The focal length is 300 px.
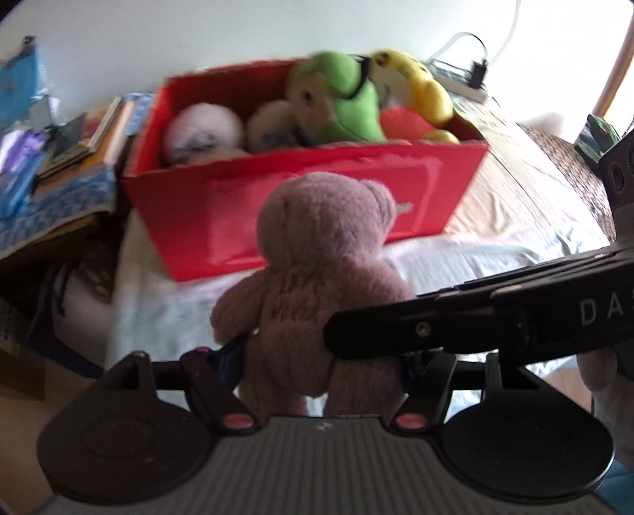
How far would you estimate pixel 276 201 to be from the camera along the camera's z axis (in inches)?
4.88

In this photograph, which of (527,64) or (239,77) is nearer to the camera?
(239,77)

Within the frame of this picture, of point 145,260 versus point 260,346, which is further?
point 145,260

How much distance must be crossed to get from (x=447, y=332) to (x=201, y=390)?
73 millimetres

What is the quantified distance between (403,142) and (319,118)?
70mm

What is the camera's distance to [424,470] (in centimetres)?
4.4

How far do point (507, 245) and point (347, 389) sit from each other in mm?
332

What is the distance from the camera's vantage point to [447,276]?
0.973 ft

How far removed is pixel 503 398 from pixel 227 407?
0.237 feet

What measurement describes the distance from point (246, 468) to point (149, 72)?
2.710ft

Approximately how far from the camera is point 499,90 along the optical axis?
0.783m

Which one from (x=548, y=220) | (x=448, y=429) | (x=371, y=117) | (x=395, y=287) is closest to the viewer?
(x=448, y=429)

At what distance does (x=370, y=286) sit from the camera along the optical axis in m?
0.108

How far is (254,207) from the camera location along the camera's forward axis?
8.15 inches

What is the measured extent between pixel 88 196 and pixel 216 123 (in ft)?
0.914

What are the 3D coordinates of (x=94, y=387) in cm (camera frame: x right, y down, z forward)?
(-7.0, 3.7, 6.2)

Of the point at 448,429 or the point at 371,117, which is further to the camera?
the point at 371,117

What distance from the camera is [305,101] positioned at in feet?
0.719

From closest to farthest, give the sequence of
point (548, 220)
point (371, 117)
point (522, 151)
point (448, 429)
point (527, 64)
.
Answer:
point (448, 429), point (371, 117), point (548, 220), point (522, 151), point (527, 64)

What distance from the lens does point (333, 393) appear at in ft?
0.337

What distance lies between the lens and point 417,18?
0.557 metres

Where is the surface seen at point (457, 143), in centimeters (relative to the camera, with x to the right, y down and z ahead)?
(10.6, -10.0, 21.1)

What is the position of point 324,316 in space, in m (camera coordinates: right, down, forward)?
(-0.001, 0.019, 0.109)
